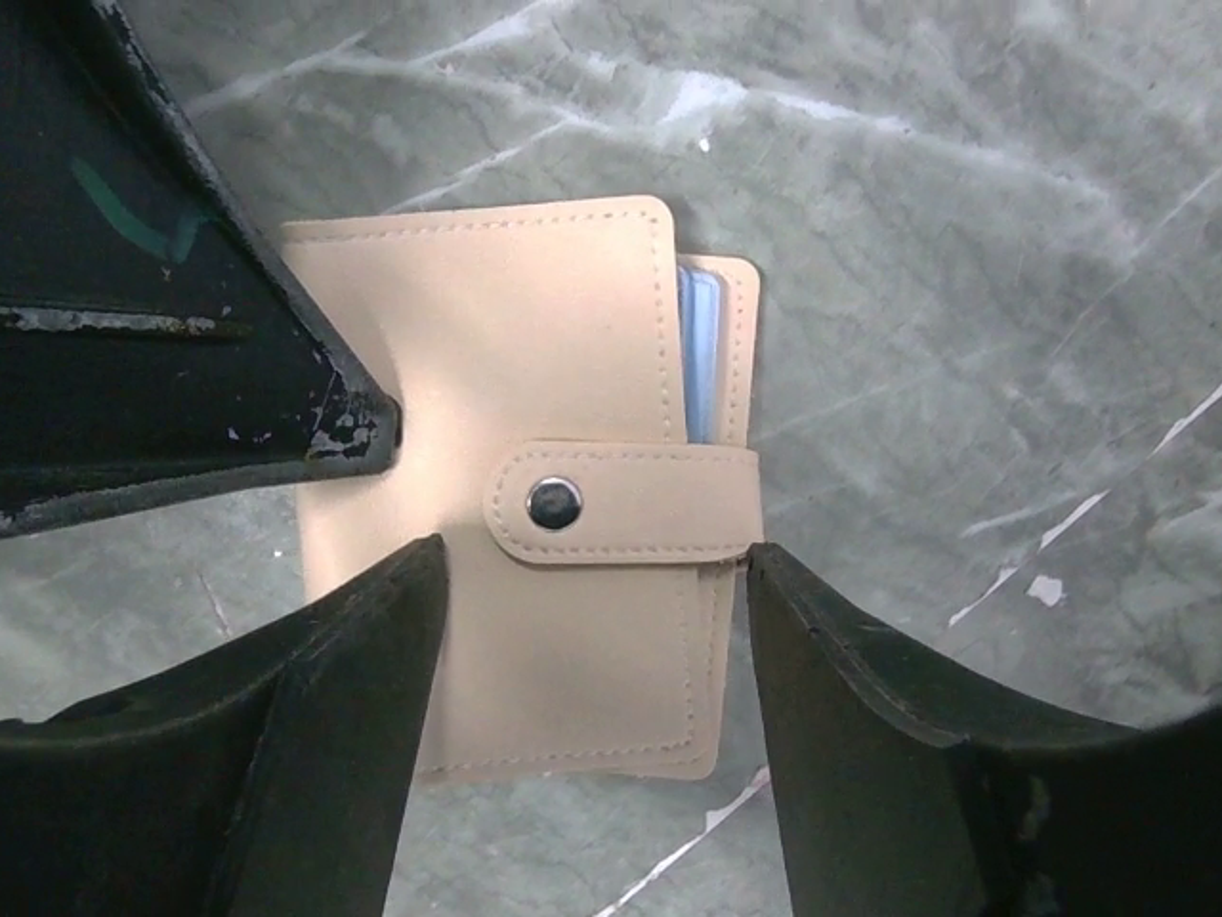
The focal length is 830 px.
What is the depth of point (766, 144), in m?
0.154
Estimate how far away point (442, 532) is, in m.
0.152
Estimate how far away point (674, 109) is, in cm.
15.2
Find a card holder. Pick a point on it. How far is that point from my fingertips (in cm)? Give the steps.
Where the fingertips would meet: pixel (592, 559), depth ~ 14.9 cm
Card holder: pixel (499, 306), depth ~ 14.8 cm
Ahead = object depth - fingertip depth = 14.8 - 14.9 = -0.1 cm
Right of the fingertips ~ -1.6 cm
Down from the fingertips ~ -4.5 cm
Total distance = sqrt(ahead**2 + right**2 + down**2) = sqrt((-0.1)**2 + (-1.6)**2 + (-4.5)**2) = 4.8 cm
